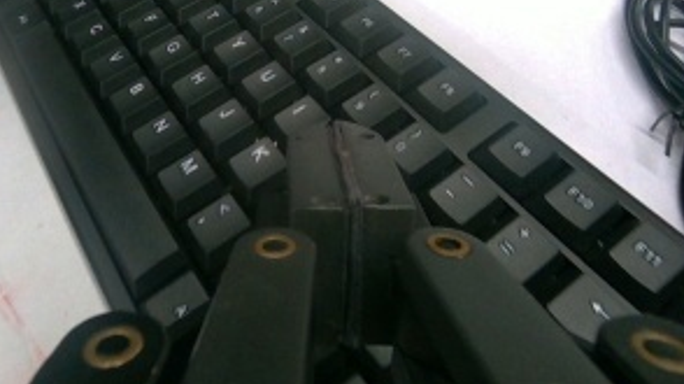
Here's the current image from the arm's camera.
The space bar lands on which side, right or left, if the image is flipped top-to-bottom? Return JSON. Answer: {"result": "left"}
If the image were mirrored left to right before planning, on which side, right or left, would the space bar appear? Return JSON. Answer: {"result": "right"}
